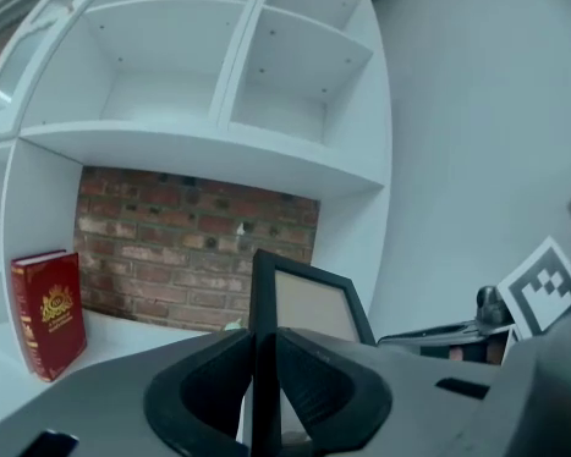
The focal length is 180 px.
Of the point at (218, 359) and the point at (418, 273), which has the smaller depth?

The point at (218, 359).

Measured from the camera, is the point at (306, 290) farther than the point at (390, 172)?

No.

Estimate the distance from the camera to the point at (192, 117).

42 cm.

